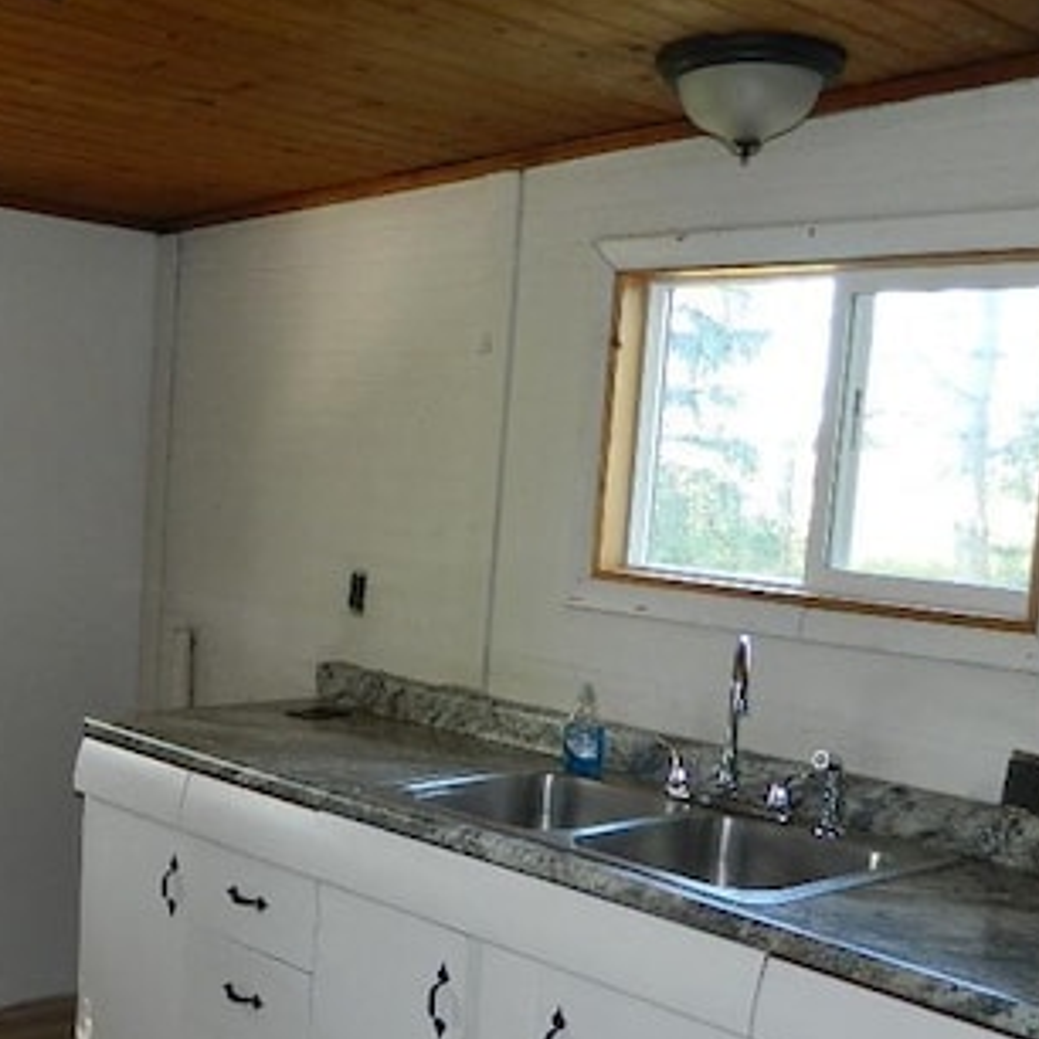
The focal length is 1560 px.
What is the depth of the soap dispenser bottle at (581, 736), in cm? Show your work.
Opposite edges: (587, 684), (585, 777)
Real size ≈ 18.2 cm
Size in pixels = √((587 - 585)² + (777 - 684)²) = 93 px
Depth = focal length · real size / size in pixels = 1560 · 18.2 / 93 = 305.3 cm
